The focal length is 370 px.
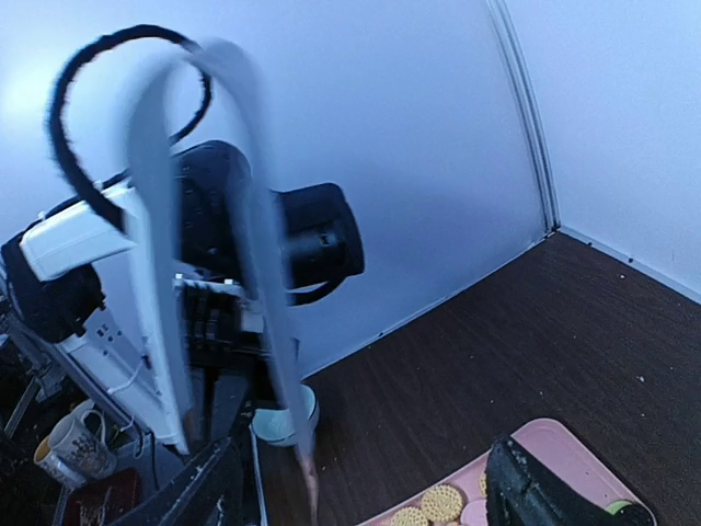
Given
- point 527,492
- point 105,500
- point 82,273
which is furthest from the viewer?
point 105,500

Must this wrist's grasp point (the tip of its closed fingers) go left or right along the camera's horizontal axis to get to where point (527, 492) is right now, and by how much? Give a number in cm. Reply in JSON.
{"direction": "right", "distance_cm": 3.6}

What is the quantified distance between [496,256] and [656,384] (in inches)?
17.18

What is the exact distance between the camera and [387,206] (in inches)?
25.00

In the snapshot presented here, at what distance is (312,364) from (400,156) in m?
0.421

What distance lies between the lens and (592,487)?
29.4 centimetres

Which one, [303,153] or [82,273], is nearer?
[82,273]

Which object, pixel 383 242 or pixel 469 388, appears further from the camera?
pixel 383 242

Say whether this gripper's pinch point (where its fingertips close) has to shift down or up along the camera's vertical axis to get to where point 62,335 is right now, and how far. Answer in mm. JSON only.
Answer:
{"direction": "down", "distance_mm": 28}

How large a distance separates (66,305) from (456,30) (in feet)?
2.312

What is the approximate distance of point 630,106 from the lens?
1.353 feet

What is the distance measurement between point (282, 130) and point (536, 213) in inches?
21.53

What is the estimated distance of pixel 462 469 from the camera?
0.379 m

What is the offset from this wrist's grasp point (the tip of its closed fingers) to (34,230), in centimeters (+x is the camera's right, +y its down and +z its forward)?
(-30.9, -8.3, 17.0)

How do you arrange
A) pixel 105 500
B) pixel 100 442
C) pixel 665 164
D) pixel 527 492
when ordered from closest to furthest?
1. pixel 527 492
2. pixel 665 164
3. pixel 105 500
4. pixel 100 442

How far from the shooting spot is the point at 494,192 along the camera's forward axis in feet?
2.252

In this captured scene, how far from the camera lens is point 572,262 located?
606 mm

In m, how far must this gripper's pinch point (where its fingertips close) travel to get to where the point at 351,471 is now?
0.427

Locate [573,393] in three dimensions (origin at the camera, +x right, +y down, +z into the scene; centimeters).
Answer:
(28.3, 17.3, 40.5)

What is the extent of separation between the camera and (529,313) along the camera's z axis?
557 millimetres

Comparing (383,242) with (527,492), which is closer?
(527,492)

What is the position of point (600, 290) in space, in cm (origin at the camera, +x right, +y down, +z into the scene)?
(40.3, 5.0, 52.0)

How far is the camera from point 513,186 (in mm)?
694

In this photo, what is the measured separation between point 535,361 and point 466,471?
0.631 ft

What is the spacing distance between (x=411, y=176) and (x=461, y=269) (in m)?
0.222

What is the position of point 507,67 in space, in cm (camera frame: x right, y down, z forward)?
(28.6, -36.3, 59.6)

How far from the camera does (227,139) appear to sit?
514 millimetres
